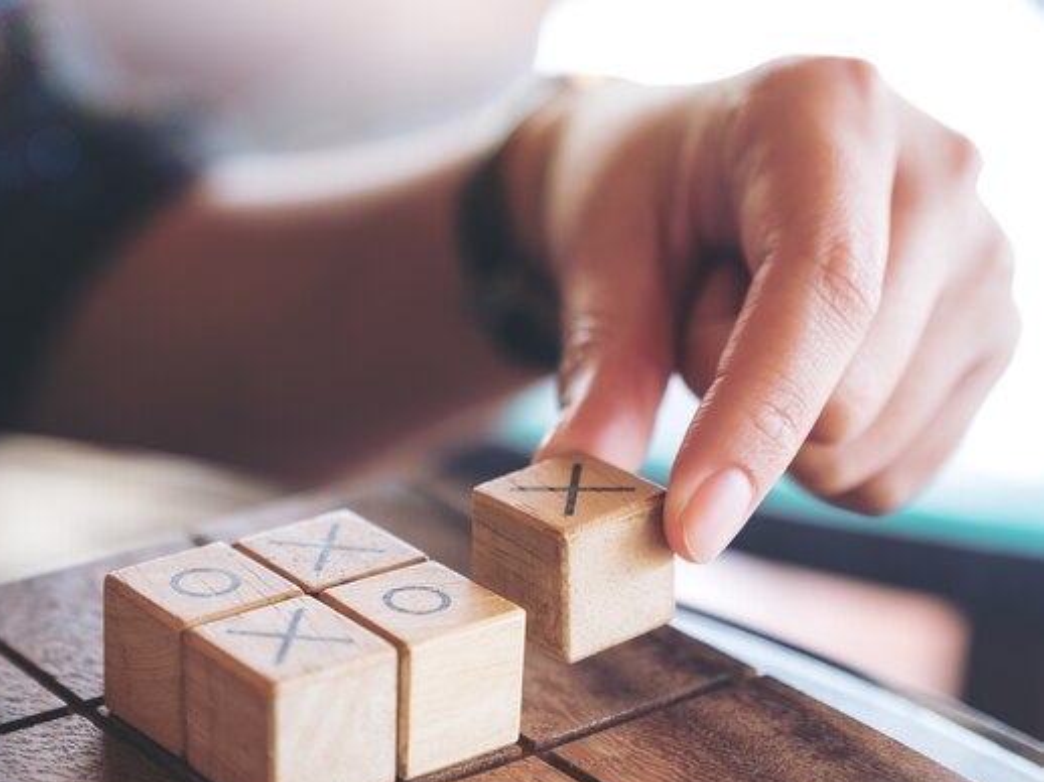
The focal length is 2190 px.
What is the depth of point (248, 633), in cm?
27.9
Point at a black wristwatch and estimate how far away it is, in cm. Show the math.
Location: (504, 271)
Edge pixels: (476, 168), (535, 367)
Apparent size = √((535 - 476)² + (367 - 168)²) = 208 px
Actual size ≈ 4.5 cm
Depth = focal length · actual size / apparent size = 2190 · 4.5 / 208 = 47.4 cm
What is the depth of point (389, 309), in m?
0.540
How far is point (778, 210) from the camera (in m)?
0.330
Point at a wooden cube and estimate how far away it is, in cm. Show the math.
Location: (291, 708)
Edge pixels: (186, 652), (394, 764)
Apparent size = √((394 - 186)² + (764 - 652)²) = 236 px
Actual size ≈ 3.0 cm
Depth = focal length · actual size / apparent size = 2190 · 3.0 / 236 = 27.8 cm
